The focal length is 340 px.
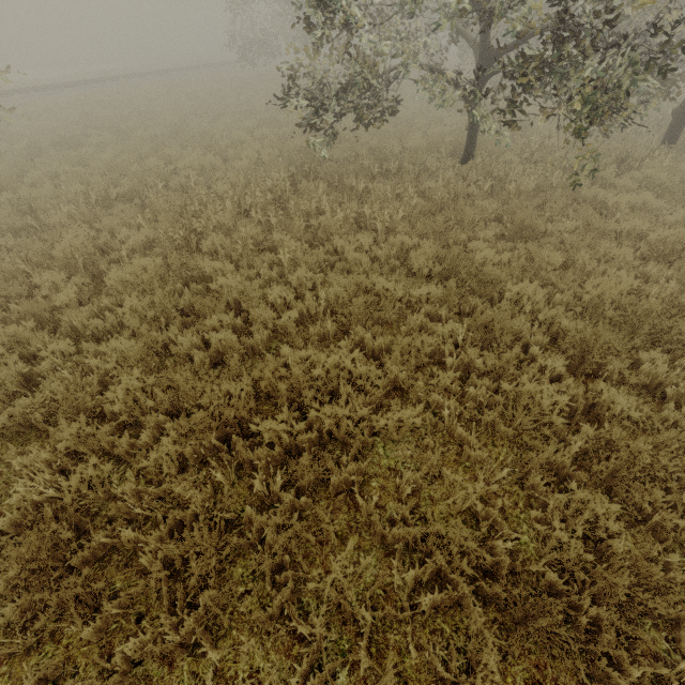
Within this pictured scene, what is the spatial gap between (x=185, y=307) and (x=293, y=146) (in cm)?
831

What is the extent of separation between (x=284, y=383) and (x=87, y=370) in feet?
9.55

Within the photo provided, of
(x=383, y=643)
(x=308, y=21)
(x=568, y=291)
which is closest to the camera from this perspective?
(x=383, y=643)

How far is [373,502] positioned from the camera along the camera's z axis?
10.8 feet

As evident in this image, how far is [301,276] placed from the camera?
594cm

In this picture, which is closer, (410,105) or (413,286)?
(413,286)

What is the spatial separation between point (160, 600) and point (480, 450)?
335 centimetres

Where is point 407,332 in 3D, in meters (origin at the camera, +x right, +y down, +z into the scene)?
(1.01, -0.16, 5.34)

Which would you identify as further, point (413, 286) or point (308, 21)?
point (308, 21)

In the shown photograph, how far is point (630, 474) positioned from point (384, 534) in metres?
2.54

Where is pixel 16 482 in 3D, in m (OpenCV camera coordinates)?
(-3.25, 1.39, 3.41)

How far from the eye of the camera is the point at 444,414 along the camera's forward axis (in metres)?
3.89

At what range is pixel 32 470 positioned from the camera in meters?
3.61

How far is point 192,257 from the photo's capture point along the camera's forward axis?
22.2ft

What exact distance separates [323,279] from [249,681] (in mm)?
5439

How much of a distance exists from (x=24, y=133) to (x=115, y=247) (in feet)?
49.8

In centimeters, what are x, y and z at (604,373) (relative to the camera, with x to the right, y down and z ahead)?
(347, 40, 454)

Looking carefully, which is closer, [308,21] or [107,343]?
[107,343]

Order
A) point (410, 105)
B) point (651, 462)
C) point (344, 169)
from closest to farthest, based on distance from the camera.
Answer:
1. point (651, 462)
2. point (344, 169)
3. point (410, 105)

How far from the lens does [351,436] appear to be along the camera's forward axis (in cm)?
396

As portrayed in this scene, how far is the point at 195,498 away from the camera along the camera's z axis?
3172 mm

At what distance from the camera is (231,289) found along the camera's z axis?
18.4 feet

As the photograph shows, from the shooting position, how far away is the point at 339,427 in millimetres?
3818
